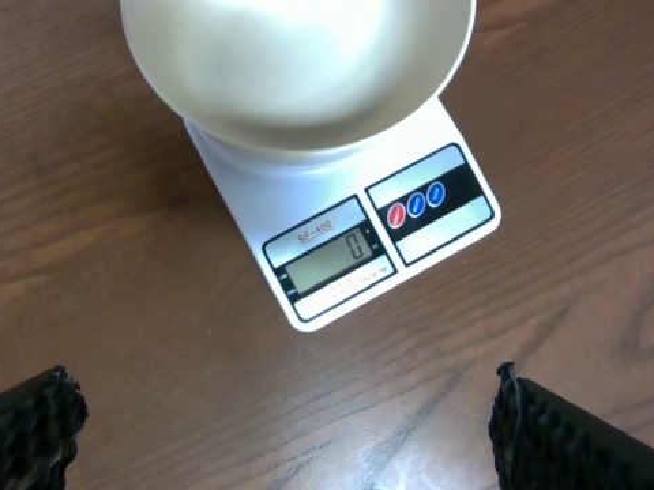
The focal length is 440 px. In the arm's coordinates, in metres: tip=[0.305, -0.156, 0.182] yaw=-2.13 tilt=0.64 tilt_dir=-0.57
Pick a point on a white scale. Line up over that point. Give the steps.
White scale: pixel (352, 218)
Going straight down, the gripper lands at: (286, 353)
Error right in the picture ≈ 0.039 m
Error up in the picture ≈ 0.082 m
Picture right, in the arm's axes = (cos(yaw), sin(yaw)) = (cos(-2.13), sin(-2.13)) = (-0.531, -0.848)
Picture up, in the arm's axes = (-sin(yaw), cos(yaw)) = (0.848, -0.531)
Move = error right · picture right + error up · picture up = 0.039 · (-0.531, -0.848) + 0.082 · (0.848, -0.531) = (0.049, -0.077) m
Target = tip + move = (0.305, -0.156) + (0.049, -0.077) = (0.354, -0.233) m
Length of the move = √(0.049² + (-0.077)²) = 0.091 m
Lined up already (within 0.02 m)? 0.091 ≥ 0.02, so no
